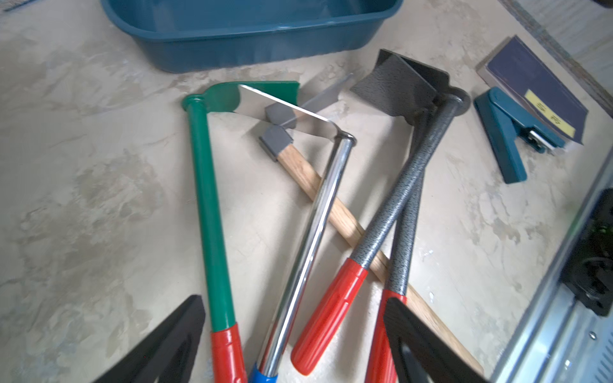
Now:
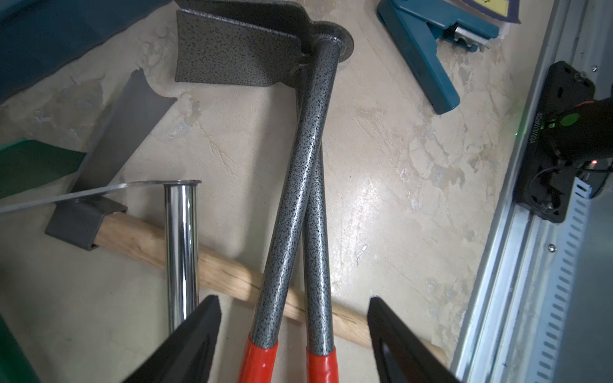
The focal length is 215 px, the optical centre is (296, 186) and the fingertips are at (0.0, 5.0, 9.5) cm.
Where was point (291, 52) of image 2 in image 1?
[425, 99]
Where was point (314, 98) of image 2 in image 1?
[434, 128]
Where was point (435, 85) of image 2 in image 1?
[509, 161]
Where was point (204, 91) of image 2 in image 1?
[354, 103]
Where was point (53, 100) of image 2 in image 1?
[273, 74]
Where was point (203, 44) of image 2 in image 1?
[385, 75]
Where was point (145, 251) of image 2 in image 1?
[304, 172]
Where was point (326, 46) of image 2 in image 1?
[453, 102]
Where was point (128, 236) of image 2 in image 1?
[298, 159]
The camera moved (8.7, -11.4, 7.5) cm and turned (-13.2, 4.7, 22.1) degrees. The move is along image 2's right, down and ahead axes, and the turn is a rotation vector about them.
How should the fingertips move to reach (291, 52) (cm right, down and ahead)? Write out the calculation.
Same point in image 1: (425, 99)
Lens distortion: small
With the camera's turn undone = (425, 99) rotated by (13.2, -4.7, -22.1) degrees = (364, -6)
Shift in x = 364 - 291 = 73 px
Pixels from centre = 364 - 296 = 68 px
Depth = (focal length · move right - pixels from centre · move ahead) / shift = (215 · 8.7 - 68 · 7.5) / 73 = (1870.5 - 510) / 73 = 1360.5 / 73 = 18.6 cm
Right of the camera ≈ -0.4 cm
Down from the camera ≈ -10.8 cm
From the fingertips = (right, down, depth) - fingertips = (-0.4, -10.8, 18.6) - (0.0, 5.0, 9.5) = (-0.4, -15.8, 9.1) cm
Is that point where the fingertips would close? no
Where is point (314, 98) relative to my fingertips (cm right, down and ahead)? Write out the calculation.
Same point in image 1: (434, 128)
Lens distortion: small
With the camera's turn undone = (434, 128) rotated by (13.2, -4.7, -22.1) degrees = (382, 25)
Shift in y = 25 - 98 = -73 px
Pixels from centre = 25 - 186 = -161 px
Depth = (focal length · move down - pixels from centre · move ahead) / shift = (215 · (-11.4) - (-161) · 7.5) / (-73) = (-2451 - (-1207.5)) / (-73) = -1243.5 / (-73) = 17.0 cm
Right of the camera ≈ 1.4 cm
Down from the camera ≈ -6.5 cm
From the fingertips = (right, down, depth) - fingertips = (1.4, -6.5, 17.0) - (0.0, 5.0, 9.5) = (1.4, -11.5, 7.5) cm
Is that point where the fingertips would close? no
